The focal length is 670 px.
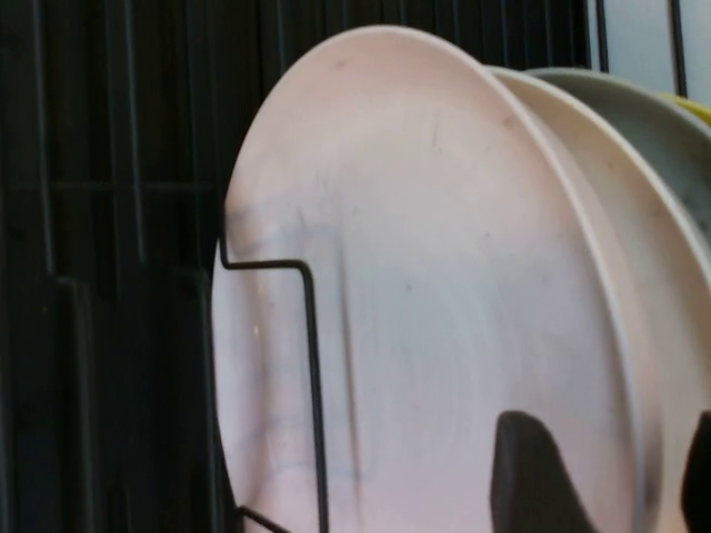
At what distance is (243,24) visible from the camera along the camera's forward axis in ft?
0.91

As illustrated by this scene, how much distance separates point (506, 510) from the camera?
0.08 meters

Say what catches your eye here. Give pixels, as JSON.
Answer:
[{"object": "plate", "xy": [422, 289]}]

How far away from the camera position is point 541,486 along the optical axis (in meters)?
0.09

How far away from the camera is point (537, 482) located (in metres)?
0.09

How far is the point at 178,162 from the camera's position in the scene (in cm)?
26.1
